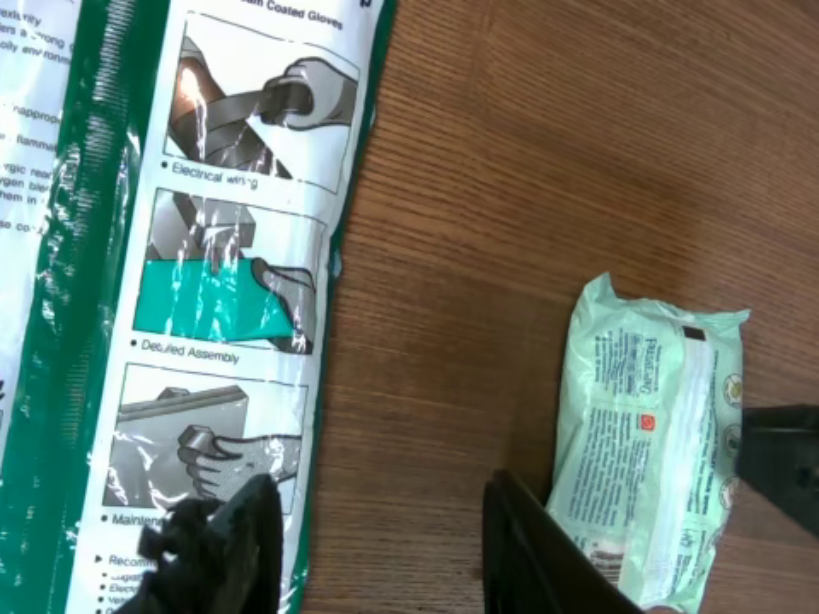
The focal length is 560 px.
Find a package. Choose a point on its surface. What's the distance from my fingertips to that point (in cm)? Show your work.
Where the fingertips would meet: pixel (381, 504), depth ≈ 9.5 cm
Package: pixel (220, 104), depth ≈ 14.9 cm
Forward = object depth - fingertip depth = 14.9 - 9.5 = 5.4 cm
Right of the fingertips ≈ -4.4 cm
Down from the fingertips ≈ -8.9 cm
Straight-line distance = √(forward² + right² + down²) = √(5.4² + (-4.4)² + (-8.9)²) = 11.3 cm
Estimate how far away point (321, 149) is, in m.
0.157
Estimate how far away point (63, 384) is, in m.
0.141
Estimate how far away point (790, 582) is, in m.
0.263
